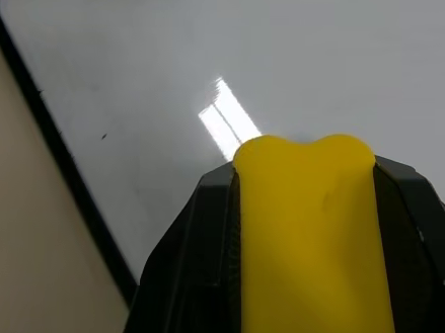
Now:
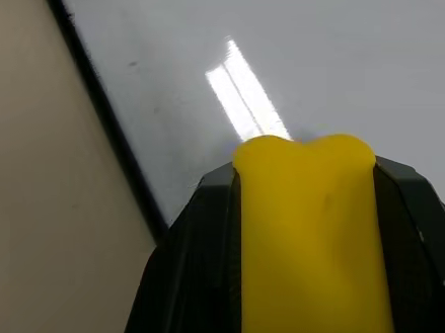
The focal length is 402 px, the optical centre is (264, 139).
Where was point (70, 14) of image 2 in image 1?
[40, 91]
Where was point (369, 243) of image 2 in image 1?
moved
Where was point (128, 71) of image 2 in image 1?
[98, 142]
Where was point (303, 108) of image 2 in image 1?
hidden
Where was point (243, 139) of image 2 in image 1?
hidden
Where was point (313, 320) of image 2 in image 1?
moved
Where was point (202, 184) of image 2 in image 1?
on the gripper
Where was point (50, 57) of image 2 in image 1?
[20, 135]
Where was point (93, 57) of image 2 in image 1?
[63, 131]
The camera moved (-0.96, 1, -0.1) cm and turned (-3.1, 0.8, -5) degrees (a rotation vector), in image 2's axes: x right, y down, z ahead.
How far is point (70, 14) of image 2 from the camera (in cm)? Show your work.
Same point in image 1: (40, 91)
Lens distortion: small
Corrected for the turn = (40, 91) rotated by (3.1, -0.8, 5) degrees = (37, 48)
Parallax in y = 48 - 14 = 34 px
Pixels from centre = 48 - 139 = -91 px
Depth = (focal length · move down - pixels from centre · move ahead) / parallax = (402 · 1 - (-91) · (-0.1)) / 34 = (402 - 9.1) / 34 = 392.9 / 34 = 11.6 cm
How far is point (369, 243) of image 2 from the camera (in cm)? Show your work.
Same point in image 1: it moved, so can't triangulate
Depth by eye ≈ 7.9 cm
